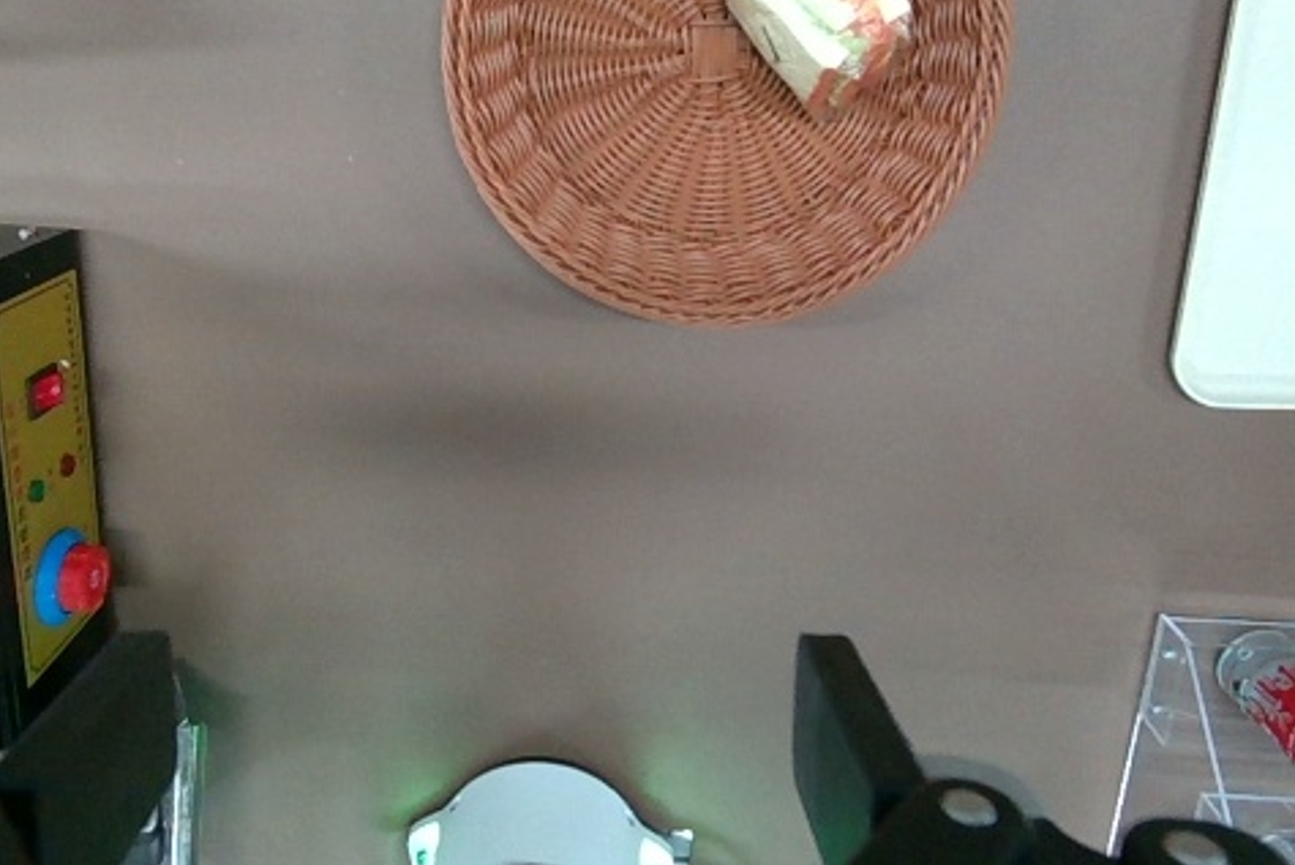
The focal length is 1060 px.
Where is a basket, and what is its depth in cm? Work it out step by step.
Position in the image: (633, 145)
Opposite edges: (445, 34), (1010, 34)
Size in the image = 1010 - 445 = 565 px
True size ≈ 29.0 cm
Depth = focal length · true size / size in the image = 1060 · 29.0 / 565 = 54.4 cm
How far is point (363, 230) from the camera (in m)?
0.640
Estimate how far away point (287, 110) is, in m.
0.622
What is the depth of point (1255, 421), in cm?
64.1
